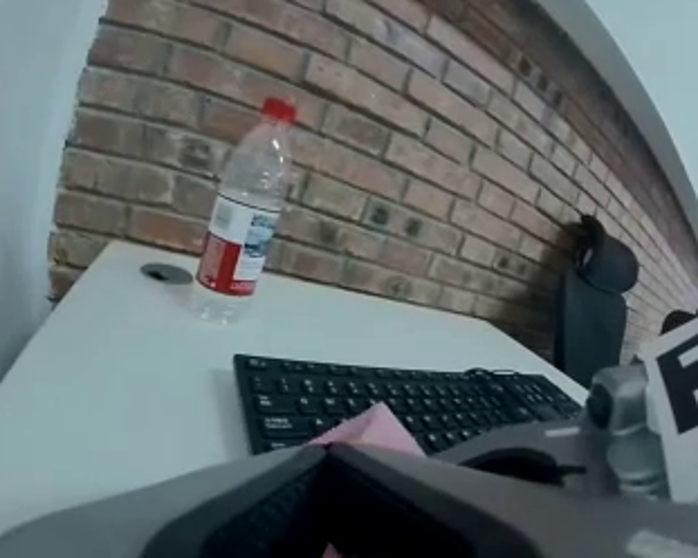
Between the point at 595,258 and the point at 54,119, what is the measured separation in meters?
1.07

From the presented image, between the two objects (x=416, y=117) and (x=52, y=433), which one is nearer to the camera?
(x=52, y=433)

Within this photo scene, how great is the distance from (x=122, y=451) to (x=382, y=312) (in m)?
0.46

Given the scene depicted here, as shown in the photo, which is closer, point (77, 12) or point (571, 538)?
point (571, 538)

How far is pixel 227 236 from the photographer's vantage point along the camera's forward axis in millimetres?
297

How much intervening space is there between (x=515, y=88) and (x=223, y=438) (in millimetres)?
791

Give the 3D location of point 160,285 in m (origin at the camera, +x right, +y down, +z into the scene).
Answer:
(-0.216, 0.007, 0.352)

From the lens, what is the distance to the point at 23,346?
358 mm

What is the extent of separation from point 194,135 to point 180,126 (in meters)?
0.02

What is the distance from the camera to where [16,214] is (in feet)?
0.98

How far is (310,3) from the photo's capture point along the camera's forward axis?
0.42 m

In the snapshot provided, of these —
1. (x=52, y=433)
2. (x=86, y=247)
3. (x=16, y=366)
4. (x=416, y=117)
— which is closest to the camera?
(x=52, y=433)

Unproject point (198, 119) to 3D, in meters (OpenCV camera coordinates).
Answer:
(-0.209, -0.228, 0.424)

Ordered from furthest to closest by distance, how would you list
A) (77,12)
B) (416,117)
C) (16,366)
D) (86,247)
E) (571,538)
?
1. (416,117)
2. (86,247)
3. (77,12)
4. (16,366)
5. (571,538)

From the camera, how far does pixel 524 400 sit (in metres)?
0.35

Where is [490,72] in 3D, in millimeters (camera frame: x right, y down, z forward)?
(285, -406, 591)

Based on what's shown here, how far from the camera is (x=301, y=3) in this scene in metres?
0.42

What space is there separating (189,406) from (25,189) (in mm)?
367

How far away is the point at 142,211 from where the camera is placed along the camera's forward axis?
0.43m

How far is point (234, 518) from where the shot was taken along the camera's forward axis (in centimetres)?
6.1

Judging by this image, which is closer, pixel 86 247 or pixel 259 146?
pixel 259 146

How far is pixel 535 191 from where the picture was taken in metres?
0.75

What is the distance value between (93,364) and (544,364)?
28.88 inches
